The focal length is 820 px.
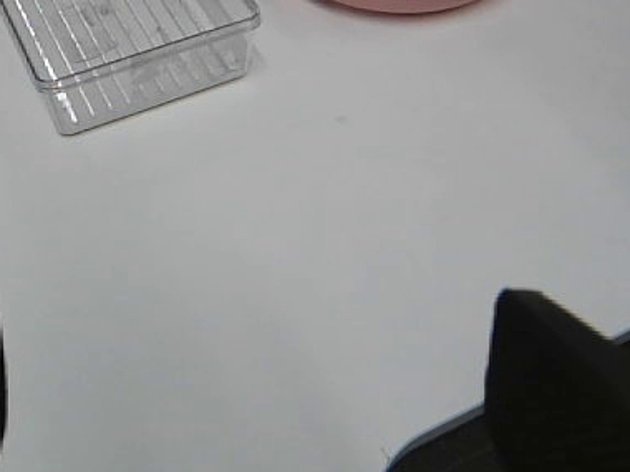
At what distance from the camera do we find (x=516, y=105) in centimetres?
49.8

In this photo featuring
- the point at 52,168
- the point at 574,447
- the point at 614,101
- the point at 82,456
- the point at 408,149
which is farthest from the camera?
the point at 614,101

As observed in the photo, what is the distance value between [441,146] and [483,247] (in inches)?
2.72

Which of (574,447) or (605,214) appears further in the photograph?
(605,214)

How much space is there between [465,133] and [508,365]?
37.7 cm

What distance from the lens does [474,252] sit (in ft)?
1.432

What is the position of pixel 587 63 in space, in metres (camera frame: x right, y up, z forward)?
(0.171, 0.109, 0.524)

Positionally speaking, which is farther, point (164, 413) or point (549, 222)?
point (549, 222)

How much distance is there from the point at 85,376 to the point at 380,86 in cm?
24.4

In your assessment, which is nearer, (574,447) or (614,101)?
(574,447)

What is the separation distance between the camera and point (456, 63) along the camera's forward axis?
51.5cm

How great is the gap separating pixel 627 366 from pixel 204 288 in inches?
12.68

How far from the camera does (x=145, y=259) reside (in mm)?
416

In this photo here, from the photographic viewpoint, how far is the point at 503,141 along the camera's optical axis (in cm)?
48.0

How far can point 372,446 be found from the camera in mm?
375

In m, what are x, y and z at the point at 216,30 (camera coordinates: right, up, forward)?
(-0.055, 0.115, 0.447)

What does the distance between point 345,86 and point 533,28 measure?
138mm

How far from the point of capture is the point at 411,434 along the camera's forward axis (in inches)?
14.96

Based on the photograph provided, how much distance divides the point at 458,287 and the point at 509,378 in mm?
308

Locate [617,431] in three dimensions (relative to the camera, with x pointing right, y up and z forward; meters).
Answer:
(0.031, -0.020, 0.092)

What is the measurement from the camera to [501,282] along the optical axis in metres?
0.428

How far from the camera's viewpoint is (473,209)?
45.1cm

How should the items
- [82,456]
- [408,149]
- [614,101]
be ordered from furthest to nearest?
[614,101], [408,149], [82,456]
